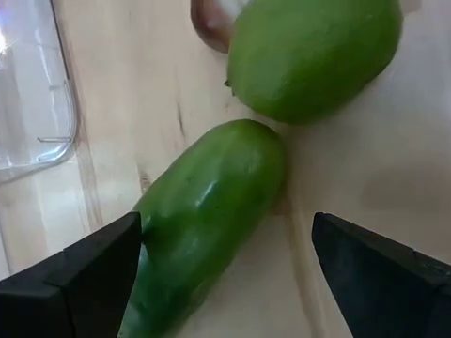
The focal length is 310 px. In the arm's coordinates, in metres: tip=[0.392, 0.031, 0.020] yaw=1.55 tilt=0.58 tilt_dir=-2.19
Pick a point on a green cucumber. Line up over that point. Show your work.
Green cucumber: at (203, 221)
Where the gripper would land: (229, 224)
Gap right in the image ≈ -0.007 m
Gap up in the image ≈ 0.002 m
Image right, in the arm's axes = (cos(yaw), sin(yaw)) = (cos(1.55), sin(1.55)) = (0.021, 1.000)
Image up, in the arm's axes = (-sin(yaw), cos(yaw)) = (-1.000, 0.021)
Move = gap right × image right + gap up × image up = -0.007 × (0.021, 1.000) + 0.002 × (-1.000, 0.021) = (-0.002, -0.007) m
New position = tip + move = (0.392, 0.031) + (-0.002, -0.007) = (0.390, 0.024) m
Distance to move = √((-0.002)² + (-0.007)²) = 0.007 m
Lined up before moving (within 0.02 m)? 0.007 < 0.02, so yes
